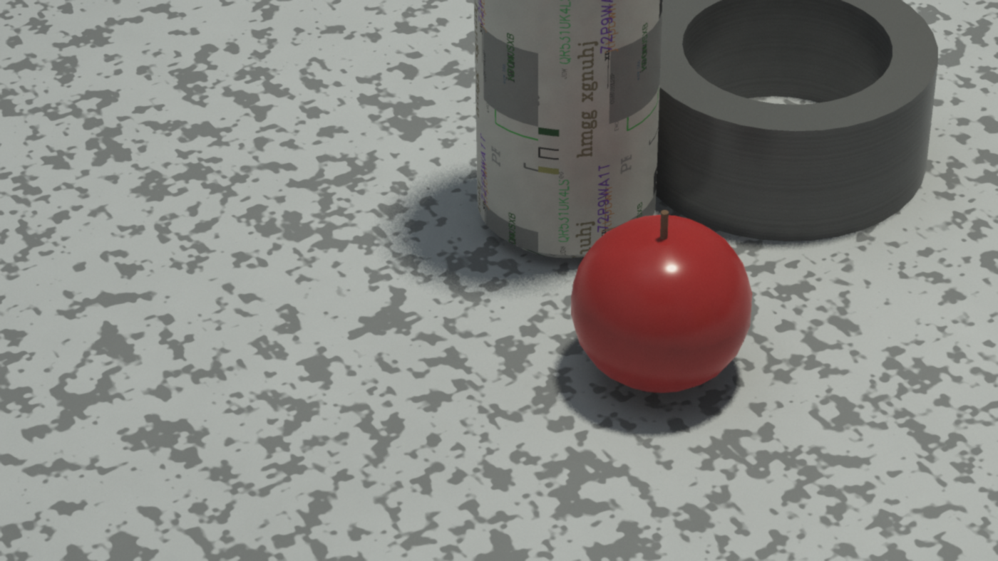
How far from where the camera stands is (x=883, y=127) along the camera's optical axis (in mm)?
920

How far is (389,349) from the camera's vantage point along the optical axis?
0.894m

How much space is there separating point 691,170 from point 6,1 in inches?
12.21

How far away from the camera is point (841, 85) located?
99.8 cm

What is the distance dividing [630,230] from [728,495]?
0.092 m

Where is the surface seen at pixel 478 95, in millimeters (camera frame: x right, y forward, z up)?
(-7, 912, 64)

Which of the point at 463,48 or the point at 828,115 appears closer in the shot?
the point at 828,115

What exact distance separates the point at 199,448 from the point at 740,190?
8.49 inches

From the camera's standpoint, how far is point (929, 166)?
38.39 inches

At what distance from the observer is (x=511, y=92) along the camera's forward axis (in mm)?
890

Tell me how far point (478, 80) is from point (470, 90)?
110 millimetres

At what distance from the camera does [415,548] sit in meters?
0.818

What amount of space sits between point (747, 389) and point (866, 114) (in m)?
0.113

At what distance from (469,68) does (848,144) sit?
0.585ft

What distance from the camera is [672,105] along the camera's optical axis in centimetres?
92.9

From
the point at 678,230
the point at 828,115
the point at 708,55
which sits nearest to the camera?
the point at 678,230

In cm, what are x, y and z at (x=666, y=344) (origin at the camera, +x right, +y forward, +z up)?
(5.4, 84.1, -2.1)

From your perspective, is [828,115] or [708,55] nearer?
[828,115]

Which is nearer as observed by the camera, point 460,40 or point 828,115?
point 828,115

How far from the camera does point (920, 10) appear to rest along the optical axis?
3.477 ft

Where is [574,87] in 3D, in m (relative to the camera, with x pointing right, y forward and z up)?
(0.025, 0.881, 0.065)

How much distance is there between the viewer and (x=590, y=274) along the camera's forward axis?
85.3cm

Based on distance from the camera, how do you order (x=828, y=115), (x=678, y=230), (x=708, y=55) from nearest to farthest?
(x=678, y=230) → (x=828, y=115) → (x=708, y=55)
